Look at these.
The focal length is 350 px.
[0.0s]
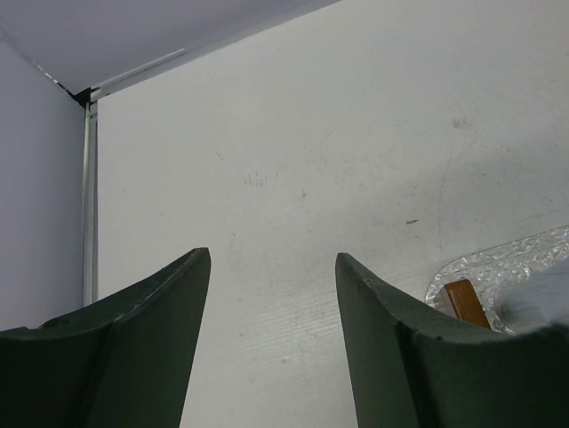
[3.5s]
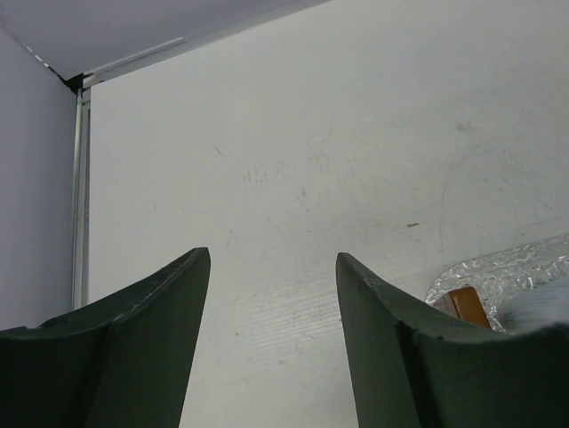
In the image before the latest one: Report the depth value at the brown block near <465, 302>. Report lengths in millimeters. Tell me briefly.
The camera is separated from the brown block near <465, 302> by 258mm.

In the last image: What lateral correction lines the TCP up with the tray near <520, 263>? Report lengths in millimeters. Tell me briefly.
To be in line with the tray near <520, 263>, the fingertips should slide 230mm right.

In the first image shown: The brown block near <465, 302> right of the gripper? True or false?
True.

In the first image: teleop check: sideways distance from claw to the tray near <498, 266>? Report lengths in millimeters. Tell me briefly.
The off-center distance of the tray near <498, 266> from the gripper centerline is 209mm right.

